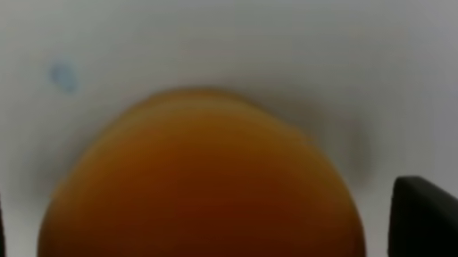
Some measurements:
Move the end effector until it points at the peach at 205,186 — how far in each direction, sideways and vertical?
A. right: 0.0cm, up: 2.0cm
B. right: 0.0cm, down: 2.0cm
A

